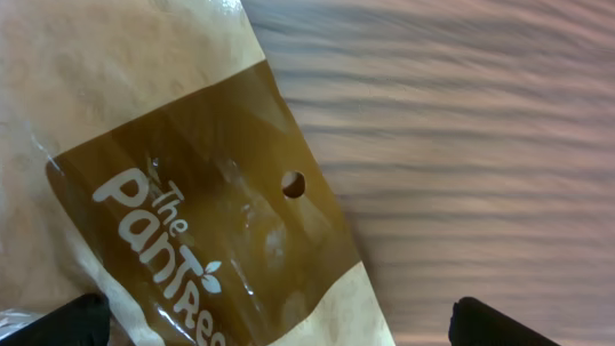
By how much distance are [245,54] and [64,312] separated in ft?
0.25

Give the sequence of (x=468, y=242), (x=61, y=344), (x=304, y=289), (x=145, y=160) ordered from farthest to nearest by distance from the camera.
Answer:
(x=468, y=242), (x=304, y=289), (x=145, y=160), (x=61, y=344)

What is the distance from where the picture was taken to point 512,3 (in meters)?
0.12

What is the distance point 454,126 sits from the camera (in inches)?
5.01

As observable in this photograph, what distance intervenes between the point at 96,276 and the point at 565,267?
0.600 ft

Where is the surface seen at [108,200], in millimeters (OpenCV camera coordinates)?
(-51, 7, 90)

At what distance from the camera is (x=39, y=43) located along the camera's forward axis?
8.2 centimetres

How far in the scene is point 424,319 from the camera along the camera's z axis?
0.15m

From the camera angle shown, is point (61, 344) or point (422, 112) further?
point (422, 112)

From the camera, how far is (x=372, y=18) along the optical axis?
0.11 m

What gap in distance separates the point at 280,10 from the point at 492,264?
0.412 feet

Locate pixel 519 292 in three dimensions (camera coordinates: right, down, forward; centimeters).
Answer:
(9.0, 5.1, 16.3)

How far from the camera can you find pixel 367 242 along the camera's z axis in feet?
0.43

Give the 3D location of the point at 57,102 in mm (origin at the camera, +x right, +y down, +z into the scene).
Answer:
(-60, -17, 85)

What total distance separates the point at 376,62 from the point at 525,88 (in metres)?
0.06

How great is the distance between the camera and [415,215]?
0.439ft

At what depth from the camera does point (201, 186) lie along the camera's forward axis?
0.10 meters

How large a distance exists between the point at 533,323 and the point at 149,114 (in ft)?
0.60

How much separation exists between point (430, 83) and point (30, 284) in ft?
0.42

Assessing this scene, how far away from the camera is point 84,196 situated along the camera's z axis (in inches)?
3.49

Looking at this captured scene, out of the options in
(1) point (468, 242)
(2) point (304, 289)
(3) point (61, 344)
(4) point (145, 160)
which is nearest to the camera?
(3) point (61, 344)

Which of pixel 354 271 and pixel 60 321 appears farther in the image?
pixel 354 271

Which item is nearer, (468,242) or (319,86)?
(319,86)
